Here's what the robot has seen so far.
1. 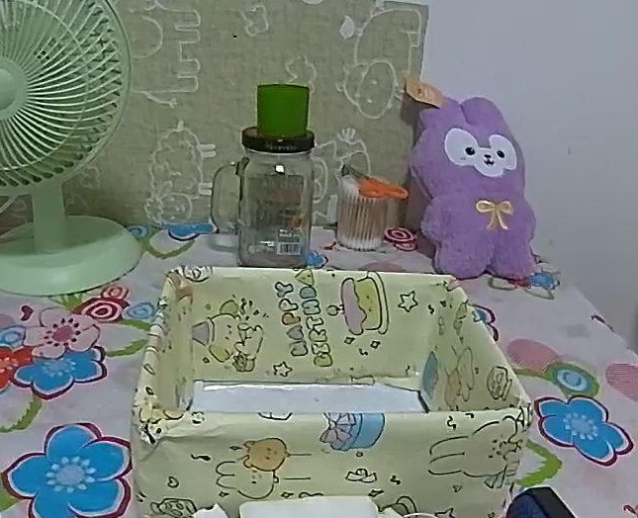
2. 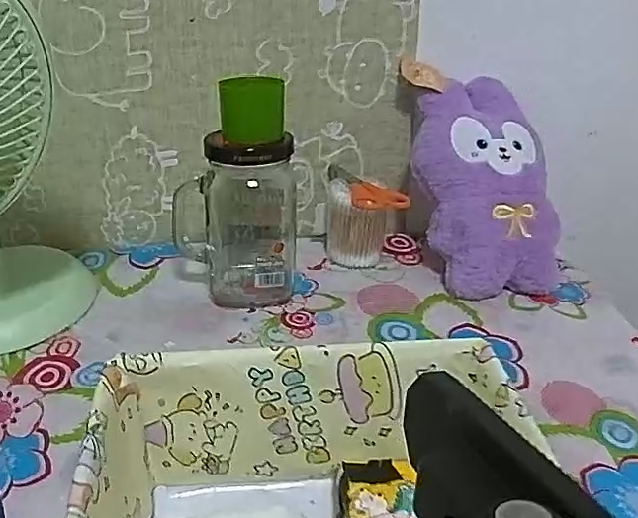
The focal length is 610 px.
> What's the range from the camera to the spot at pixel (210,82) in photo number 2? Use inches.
About 22.4 in.
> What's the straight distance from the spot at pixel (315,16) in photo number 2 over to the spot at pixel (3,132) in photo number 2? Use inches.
About 12.9 in.
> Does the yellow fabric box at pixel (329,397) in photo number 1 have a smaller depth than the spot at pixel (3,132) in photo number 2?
Nope.
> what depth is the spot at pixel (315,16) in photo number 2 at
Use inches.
About 22.1 in.
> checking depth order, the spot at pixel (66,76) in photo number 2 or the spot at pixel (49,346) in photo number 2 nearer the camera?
The spot at pixel (49,346) in photo number 2.
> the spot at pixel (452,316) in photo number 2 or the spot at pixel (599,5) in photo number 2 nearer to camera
The spot at pixel (452,316) in photo number 2.
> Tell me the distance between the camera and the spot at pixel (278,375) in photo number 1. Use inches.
About 16.6 in.
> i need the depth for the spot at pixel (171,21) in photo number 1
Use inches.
About 25.3 in.
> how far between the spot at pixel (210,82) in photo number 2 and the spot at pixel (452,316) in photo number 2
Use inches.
About 12.4 in.
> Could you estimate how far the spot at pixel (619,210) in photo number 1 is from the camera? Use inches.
About 32.9 in.
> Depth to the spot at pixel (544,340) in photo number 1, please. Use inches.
About 21.4 in.
